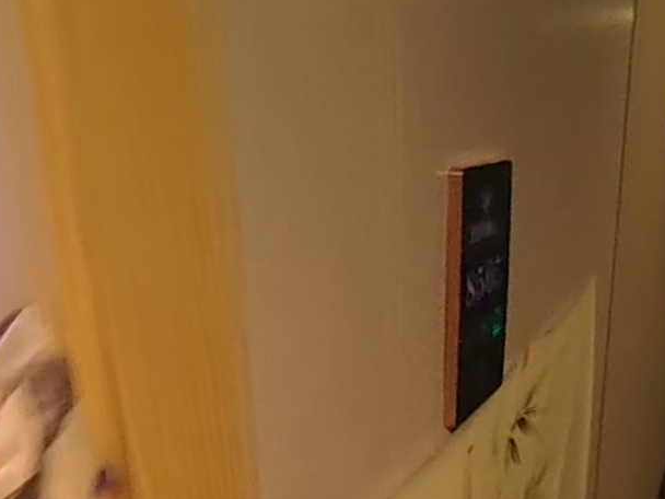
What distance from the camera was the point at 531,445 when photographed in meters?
0.799

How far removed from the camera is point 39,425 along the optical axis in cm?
20.3

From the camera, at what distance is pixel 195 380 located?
289 millimetres

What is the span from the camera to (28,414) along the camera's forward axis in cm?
20.6

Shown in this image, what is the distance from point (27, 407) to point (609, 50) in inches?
43.79

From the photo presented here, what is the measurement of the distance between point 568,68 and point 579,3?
10.9cm

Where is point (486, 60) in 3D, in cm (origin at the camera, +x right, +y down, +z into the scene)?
(33.0, -40.4, 139.3)

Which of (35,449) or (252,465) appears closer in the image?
(35,449)

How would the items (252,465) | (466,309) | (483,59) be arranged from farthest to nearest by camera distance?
(483,59) > (466,309) > (252,465)

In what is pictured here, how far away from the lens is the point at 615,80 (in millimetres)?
1081

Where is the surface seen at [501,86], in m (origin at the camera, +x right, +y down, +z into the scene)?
(0.357, -0.342, 1.367)

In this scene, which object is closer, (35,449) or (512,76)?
(35,449)

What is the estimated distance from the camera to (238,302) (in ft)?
0.993

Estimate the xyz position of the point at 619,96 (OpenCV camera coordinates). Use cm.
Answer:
(46.7, -24.7, 105.1)

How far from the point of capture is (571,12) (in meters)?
1.173

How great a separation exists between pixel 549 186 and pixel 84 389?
3.829 ft

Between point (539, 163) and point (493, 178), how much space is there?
78.1cm

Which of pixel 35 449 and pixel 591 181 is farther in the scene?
pixel 591 181

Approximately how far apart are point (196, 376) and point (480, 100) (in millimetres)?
1254

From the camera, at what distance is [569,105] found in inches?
47.39

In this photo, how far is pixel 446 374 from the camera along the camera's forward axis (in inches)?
21.73

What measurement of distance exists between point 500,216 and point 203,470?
388 millimetres

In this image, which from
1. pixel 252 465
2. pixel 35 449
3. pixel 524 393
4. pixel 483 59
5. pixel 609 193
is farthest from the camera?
pixel 483 59
